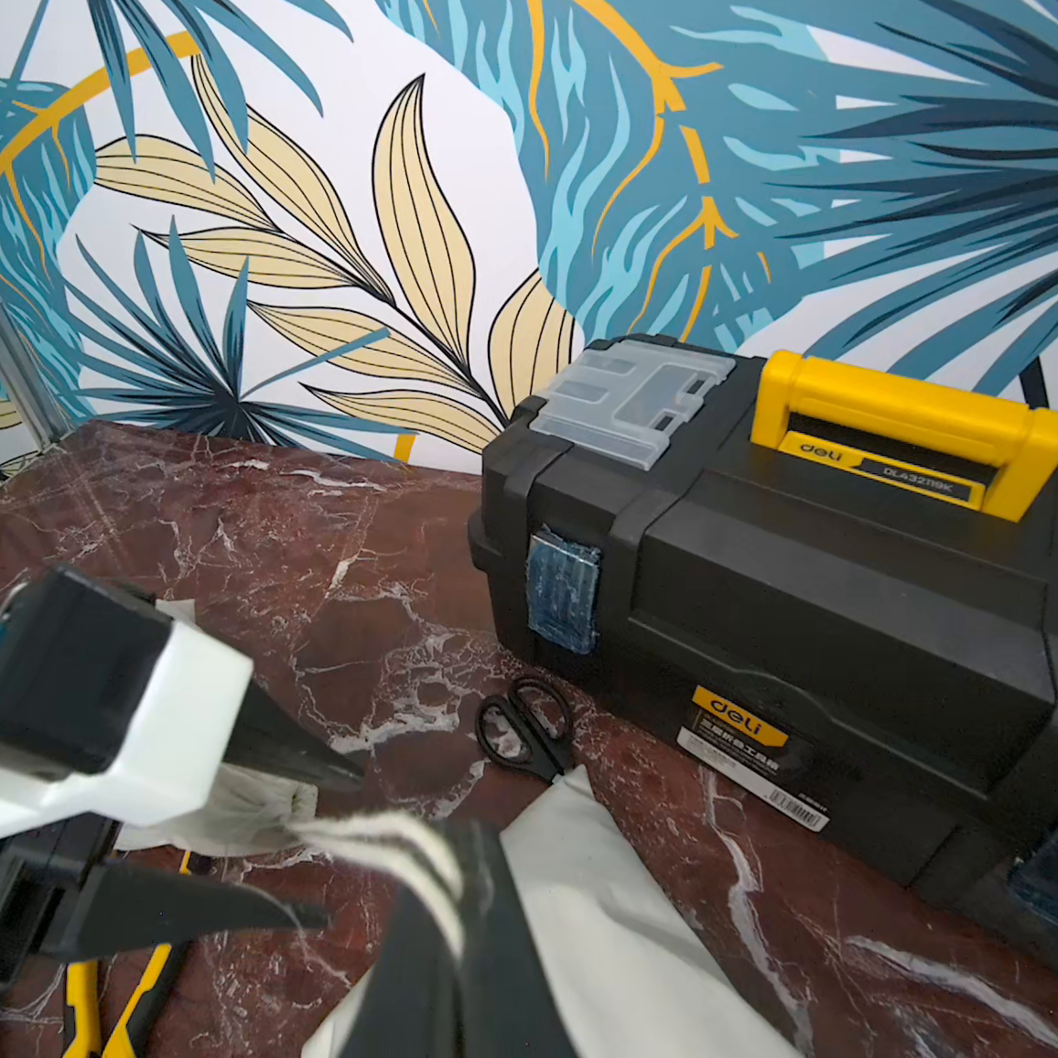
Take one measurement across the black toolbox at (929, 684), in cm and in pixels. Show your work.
Actual size ≈ 23.7 cm
Endpoints: (875, 866), (1015, 404)
Apparent size = √((1015 - 875)² + (866 - 404)²) = 483 px
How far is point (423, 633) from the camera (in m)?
0.51
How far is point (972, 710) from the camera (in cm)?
26.0
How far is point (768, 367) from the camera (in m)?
0.32
